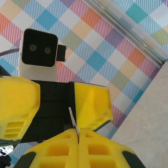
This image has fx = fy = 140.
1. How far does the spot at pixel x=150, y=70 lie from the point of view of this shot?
~83.5 cm
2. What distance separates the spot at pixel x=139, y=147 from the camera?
~50.4 cm
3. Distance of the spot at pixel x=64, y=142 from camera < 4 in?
yes
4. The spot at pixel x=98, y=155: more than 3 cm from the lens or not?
yes
